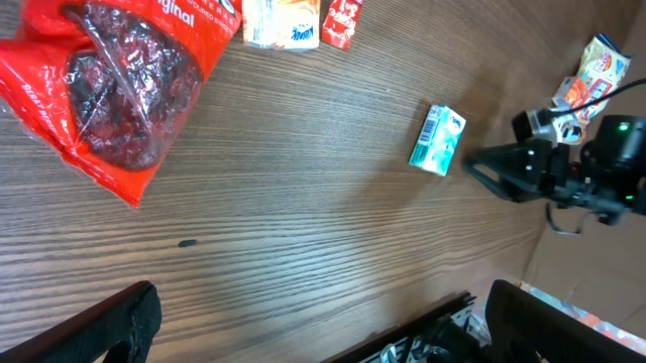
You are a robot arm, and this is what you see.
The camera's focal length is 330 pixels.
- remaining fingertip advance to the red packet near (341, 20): 21.9 cm
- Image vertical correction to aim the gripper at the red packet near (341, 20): up
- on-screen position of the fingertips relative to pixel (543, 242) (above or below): below
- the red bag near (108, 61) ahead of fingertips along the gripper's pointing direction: 7.4 cm
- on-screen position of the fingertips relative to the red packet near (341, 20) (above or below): below
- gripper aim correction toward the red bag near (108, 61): left: 9.0 cm, up: 5.8 cm
